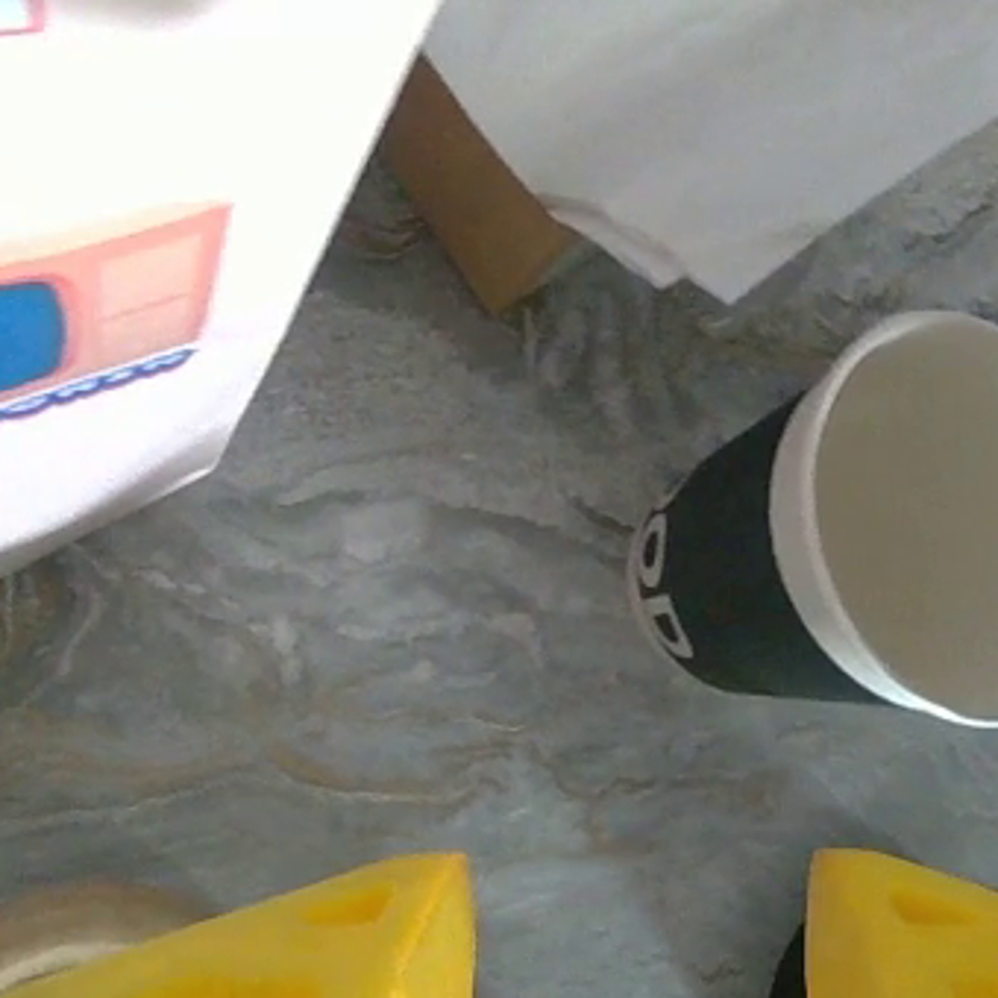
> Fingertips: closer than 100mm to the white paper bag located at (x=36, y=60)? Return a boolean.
true
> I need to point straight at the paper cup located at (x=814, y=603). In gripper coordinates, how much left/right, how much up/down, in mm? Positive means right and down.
+35, +48
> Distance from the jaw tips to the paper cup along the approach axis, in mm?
129
